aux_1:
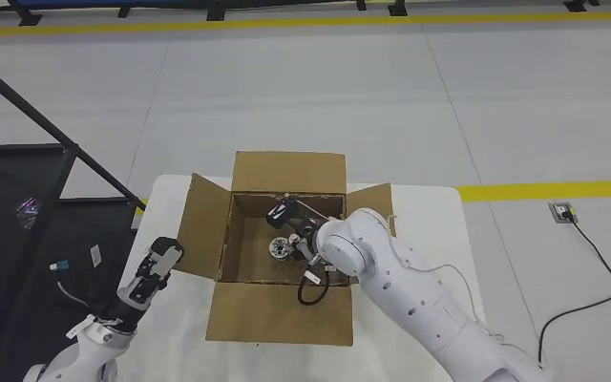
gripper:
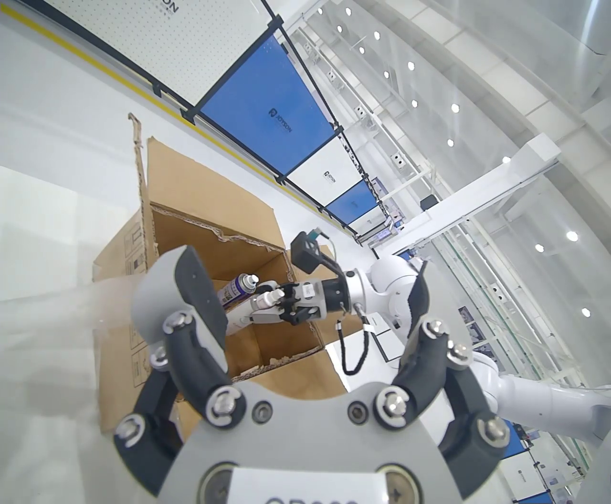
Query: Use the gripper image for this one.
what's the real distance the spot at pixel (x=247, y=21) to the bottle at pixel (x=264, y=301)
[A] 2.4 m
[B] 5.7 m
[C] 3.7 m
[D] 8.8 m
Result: A
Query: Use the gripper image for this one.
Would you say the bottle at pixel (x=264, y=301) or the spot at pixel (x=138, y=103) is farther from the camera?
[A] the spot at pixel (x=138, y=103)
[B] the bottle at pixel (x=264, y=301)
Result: A
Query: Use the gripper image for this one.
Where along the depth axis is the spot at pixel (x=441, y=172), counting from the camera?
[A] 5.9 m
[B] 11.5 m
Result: A
